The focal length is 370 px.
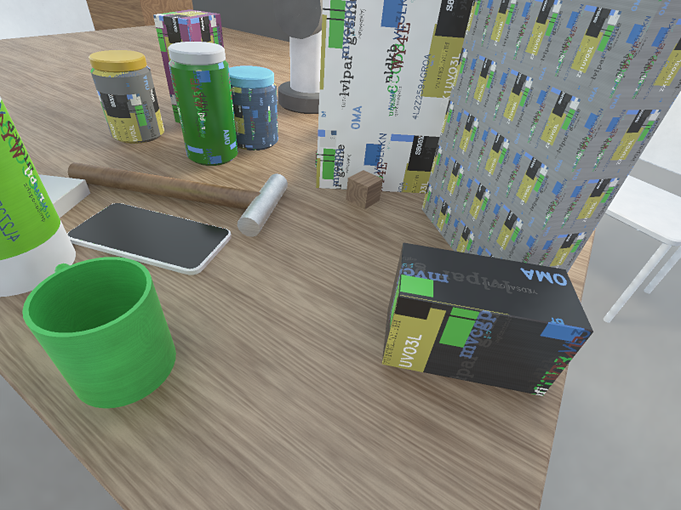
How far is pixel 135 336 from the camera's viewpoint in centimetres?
24.2

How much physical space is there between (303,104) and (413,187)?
0.349 metres

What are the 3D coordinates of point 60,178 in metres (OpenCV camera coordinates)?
(-0.348, -0.095, 0.461)

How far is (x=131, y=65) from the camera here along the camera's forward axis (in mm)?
536

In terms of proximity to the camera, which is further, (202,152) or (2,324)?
(202,152)

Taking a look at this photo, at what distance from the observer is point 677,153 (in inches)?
61.80

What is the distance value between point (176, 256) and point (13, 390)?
1.285 m

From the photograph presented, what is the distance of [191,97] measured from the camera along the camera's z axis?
491 mm

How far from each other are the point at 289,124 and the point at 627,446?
1.442m

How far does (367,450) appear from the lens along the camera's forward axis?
256mm

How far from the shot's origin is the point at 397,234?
0.459 meters

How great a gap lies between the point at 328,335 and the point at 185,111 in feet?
1.238

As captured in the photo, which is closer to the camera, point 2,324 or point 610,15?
point 610,15

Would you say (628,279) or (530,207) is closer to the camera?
(530,207)

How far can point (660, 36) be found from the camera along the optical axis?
0.219 m

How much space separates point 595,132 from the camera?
0.252 meters

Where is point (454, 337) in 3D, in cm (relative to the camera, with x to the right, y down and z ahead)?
(8.4, 6.1, 27.5)
